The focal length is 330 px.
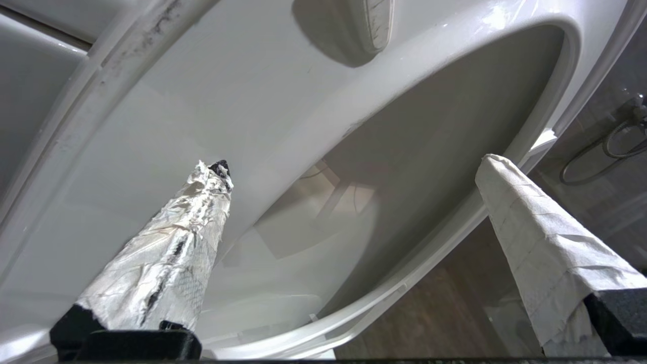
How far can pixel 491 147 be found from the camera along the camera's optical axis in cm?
24.2

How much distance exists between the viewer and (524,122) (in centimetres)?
22.7

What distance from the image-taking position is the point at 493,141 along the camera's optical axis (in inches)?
9.35

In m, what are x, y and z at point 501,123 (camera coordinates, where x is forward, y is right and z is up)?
(0.226, 0.122, 0.042)

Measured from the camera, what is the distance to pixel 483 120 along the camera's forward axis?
0.728 feet

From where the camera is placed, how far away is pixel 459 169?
0.837 ft

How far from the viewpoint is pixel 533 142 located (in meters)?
0.23

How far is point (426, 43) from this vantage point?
12.4 cm

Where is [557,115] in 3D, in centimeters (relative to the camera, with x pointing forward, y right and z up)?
(23.1, 16.5, 4.9)

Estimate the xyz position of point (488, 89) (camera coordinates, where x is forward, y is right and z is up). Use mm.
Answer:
(202, 102, 59)

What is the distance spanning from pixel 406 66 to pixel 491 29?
3.9 cm

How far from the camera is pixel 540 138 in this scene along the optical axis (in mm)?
232

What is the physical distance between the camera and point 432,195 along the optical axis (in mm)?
273
